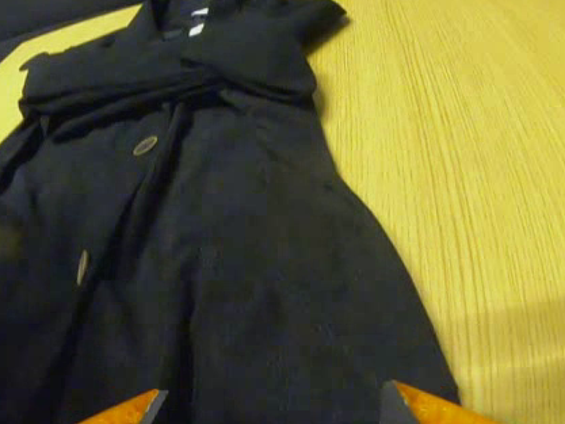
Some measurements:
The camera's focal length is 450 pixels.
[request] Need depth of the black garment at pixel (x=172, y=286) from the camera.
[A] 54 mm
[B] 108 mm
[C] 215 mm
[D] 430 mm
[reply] C
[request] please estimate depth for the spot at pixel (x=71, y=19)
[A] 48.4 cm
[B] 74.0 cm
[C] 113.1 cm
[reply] B
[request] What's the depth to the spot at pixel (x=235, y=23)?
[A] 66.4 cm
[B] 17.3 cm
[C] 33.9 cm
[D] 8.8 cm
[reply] C
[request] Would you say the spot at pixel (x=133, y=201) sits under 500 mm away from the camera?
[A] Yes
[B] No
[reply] A
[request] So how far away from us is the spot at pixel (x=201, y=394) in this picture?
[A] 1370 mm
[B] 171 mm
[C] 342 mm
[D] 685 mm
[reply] B
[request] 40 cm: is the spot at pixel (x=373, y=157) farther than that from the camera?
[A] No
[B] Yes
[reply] A
